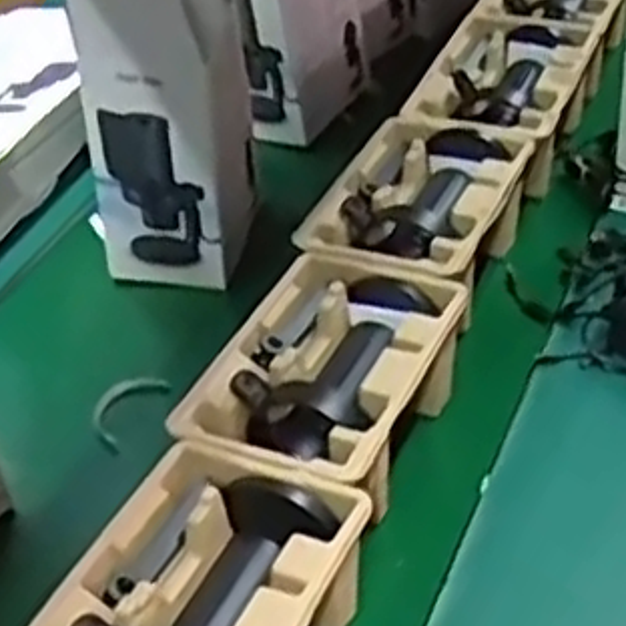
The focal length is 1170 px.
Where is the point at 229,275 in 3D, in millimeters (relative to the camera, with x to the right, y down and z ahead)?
(-78, -35, 1120)

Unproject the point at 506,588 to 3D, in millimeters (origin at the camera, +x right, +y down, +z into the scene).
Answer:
(140, 199, 834)

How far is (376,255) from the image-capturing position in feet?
3.10

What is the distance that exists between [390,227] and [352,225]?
3.3cm

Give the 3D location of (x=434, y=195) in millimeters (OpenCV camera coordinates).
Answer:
(116, -112, 1120)

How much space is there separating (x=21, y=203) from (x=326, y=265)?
1.410 ft

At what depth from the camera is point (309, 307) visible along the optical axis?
3.055 ft

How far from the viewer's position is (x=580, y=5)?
1294mm

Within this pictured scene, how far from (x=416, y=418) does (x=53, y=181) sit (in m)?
0.49

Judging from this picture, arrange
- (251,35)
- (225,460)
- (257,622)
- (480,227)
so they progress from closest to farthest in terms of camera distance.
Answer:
(257,622)
(225,460)
(480,227)
(251,35)

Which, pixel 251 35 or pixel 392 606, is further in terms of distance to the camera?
pixel 251 35

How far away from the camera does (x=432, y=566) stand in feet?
2.83

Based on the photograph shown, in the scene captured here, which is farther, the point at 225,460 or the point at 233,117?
the point at 233,117

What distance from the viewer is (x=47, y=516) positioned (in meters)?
0.95

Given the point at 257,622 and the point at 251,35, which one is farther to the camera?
the point at 251,35

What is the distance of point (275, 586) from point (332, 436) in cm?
13.0

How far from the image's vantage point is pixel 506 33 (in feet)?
4.20

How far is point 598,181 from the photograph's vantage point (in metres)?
1.16

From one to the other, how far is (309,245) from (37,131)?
0.37 meters

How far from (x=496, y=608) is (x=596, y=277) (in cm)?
35.5

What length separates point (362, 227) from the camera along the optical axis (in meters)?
1.01

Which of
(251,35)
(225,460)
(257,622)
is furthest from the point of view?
(251,35)

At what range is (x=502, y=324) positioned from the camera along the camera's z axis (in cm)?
104.3
